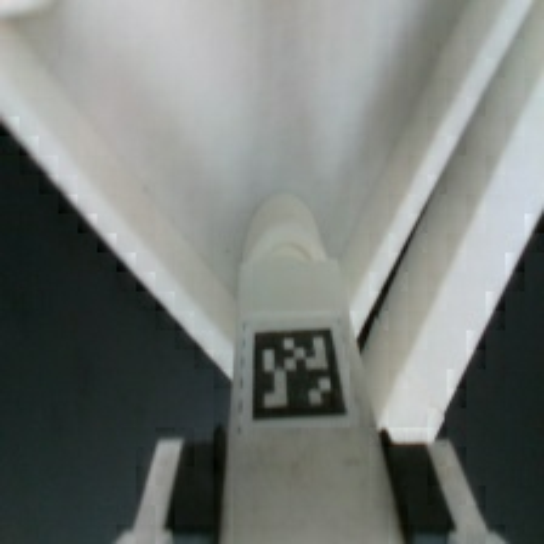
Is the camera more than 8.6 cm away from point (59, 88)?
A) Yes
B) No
A)
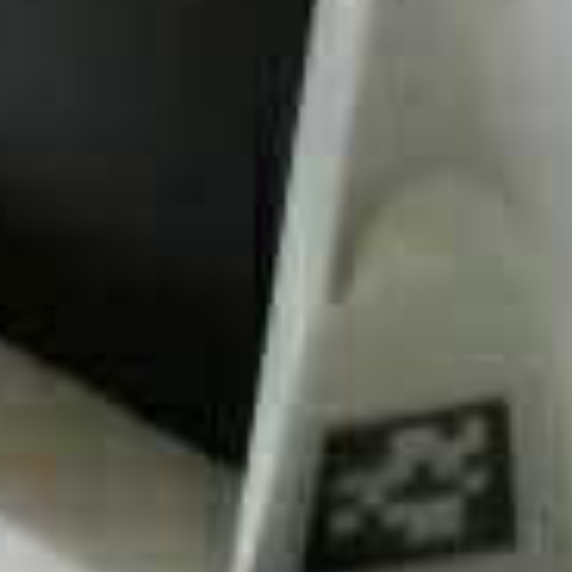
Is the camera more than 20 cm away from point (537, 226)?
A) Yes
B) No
B)
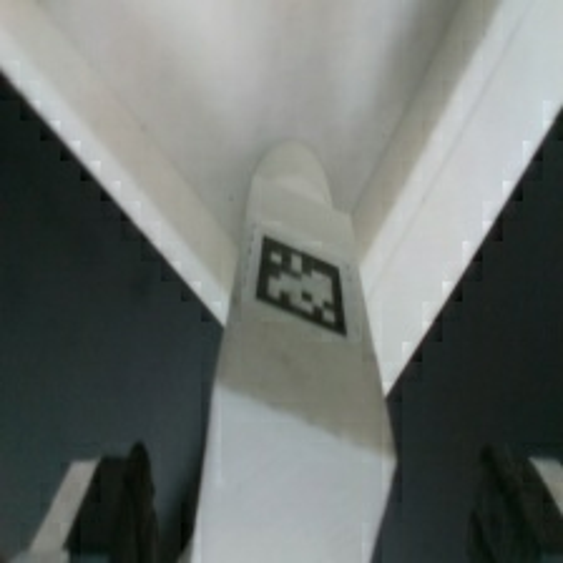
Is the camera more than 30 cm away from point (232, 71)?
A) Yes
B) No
B)
